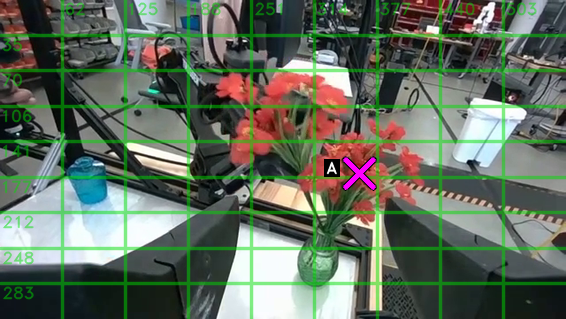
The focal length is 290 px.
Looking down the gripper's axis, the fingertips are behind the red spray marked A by 24 cm.
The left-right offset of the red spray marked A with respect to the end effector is 8 cm right.
